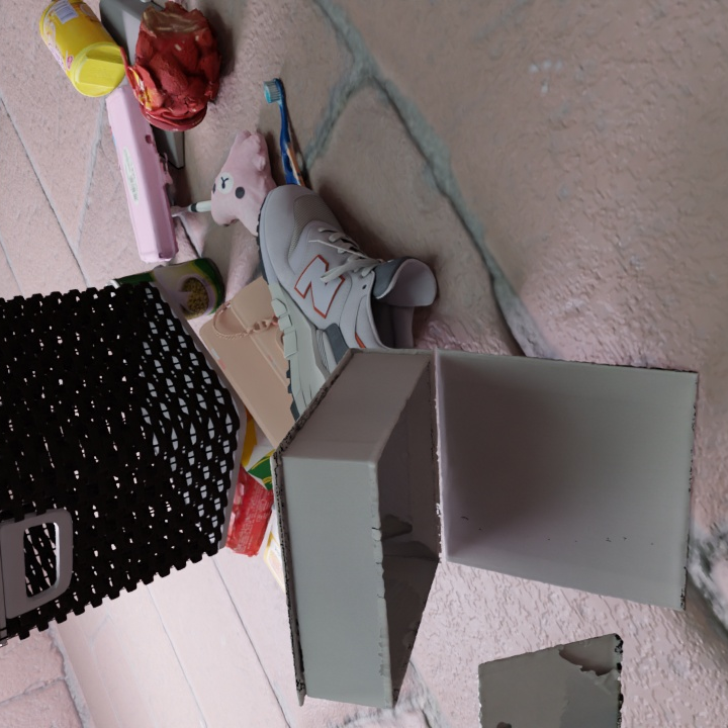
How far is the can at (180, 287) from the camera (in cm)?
104.7
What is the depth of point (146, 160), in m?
1.076
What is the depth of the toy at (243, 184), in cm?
87.9
